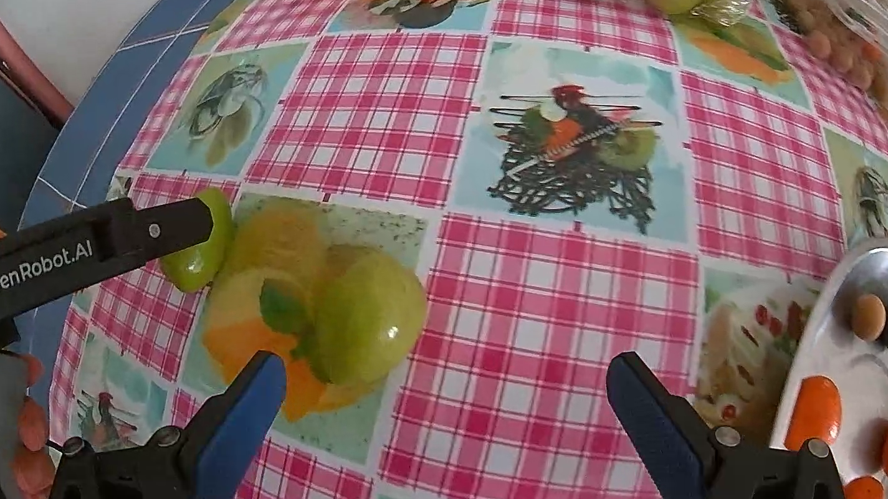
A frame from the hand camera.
grip width for the rounder green fruit at <371, 311> ... 0.041 metres
depth at the rounder green fruit at <371, 311> ... 0.132 metres
